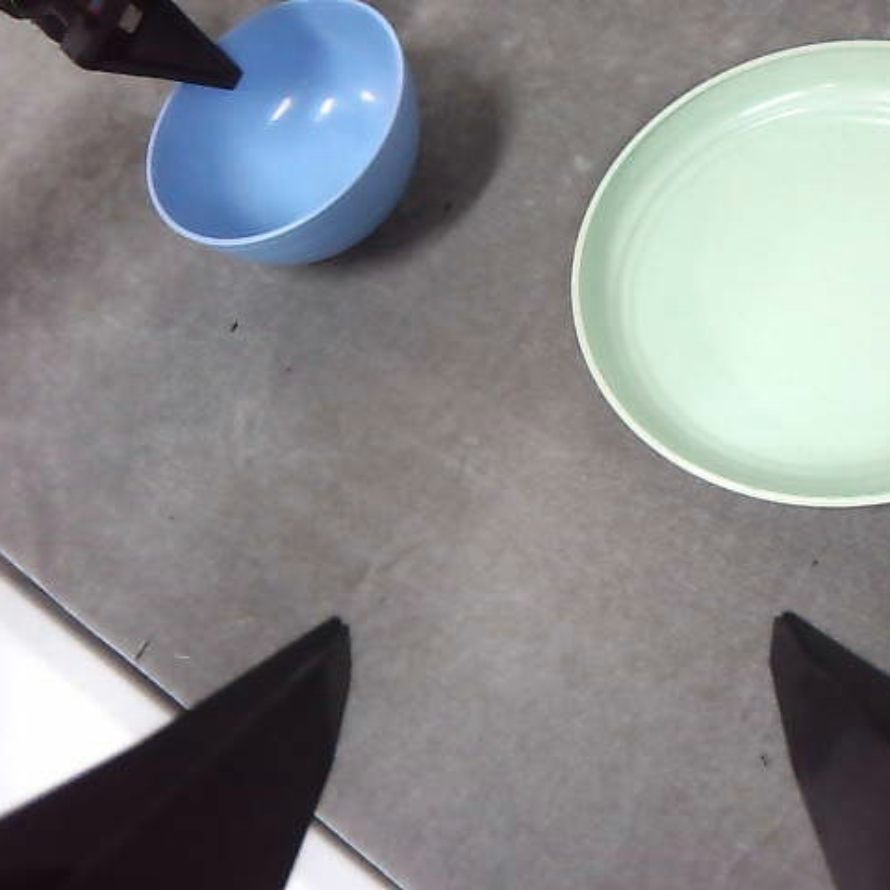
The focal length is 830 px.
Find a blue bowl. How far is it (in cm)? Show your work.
Position in the image: (279, 167)
Edges: (154, 131), (418, 131)
Span in pixels = 418 - 154 = 264 px
True span ≈ 12.6 cm
Distance from the camera = focal length · true span / span in pixels = 830 · 12.6 / 264 = 39.6 cm
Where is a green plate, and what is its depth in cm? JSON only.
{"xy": [851, 260], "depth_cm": 34.0}
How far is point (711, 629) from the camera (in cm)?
31.0
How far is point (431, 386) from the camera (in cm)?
37.7
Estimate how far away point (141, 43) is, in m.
0.366
